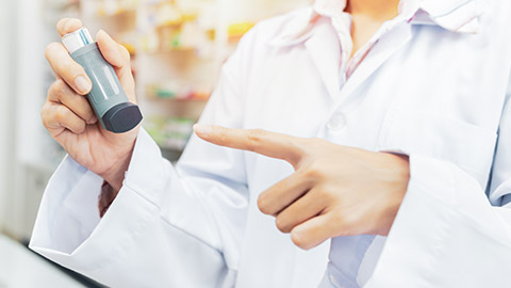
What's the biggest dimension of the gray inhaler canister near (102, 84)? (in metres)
about 0.08 m

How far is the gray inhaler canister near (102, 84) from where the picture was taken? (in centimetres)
about 48 cm

